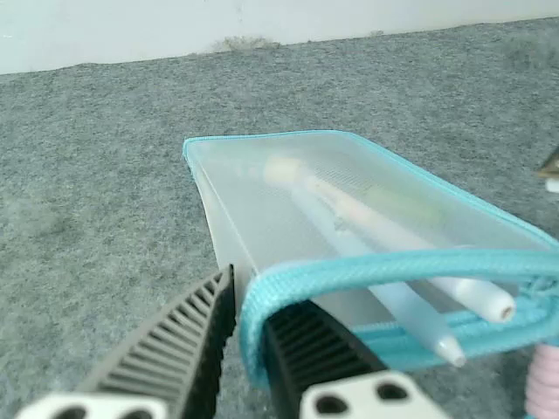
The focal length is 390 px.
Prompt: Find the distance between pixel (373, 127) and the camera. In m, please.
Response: From the lens, pixel (373, 127) is about 0.321 meters away.

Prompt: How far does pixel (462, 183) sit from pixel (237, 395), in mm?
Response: Between pixel (237, 395) and pixel (462, 183), the distance is 202 millimeters.

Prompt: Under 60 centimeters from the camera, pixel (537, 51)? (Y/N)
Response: Y

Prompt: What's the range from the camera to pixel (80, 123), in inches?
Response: In this image, the depth of pixel (80, 123) is roughly 13.0 inches.

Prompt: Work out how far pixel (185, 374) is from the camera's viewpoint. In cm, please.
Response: Along the camera's viewing axis, pixel (185, 374) is 8.4 centimeters out.

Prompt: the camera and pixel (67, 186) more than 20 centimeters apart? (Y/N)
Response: Y

